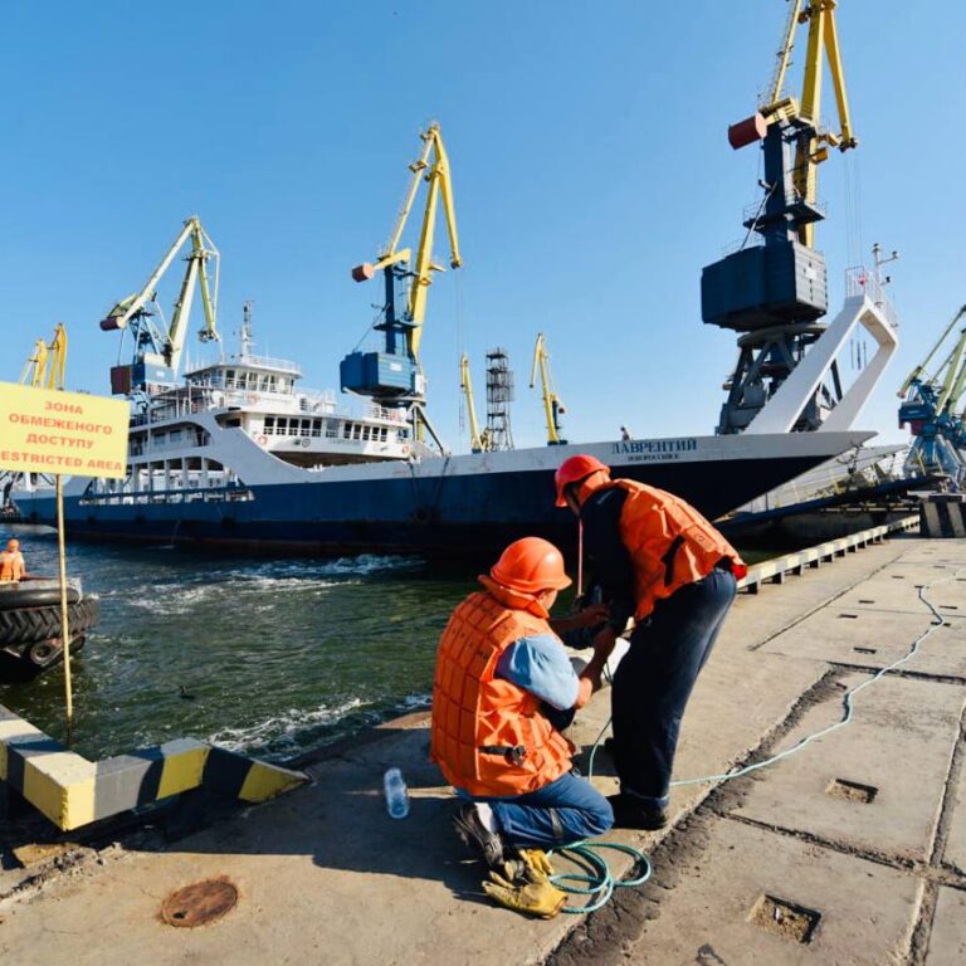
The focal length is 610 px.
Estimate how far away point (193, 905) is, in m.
2.025
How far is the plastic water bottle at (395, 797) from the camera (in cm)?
252.3
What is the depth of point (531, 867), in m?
2.088
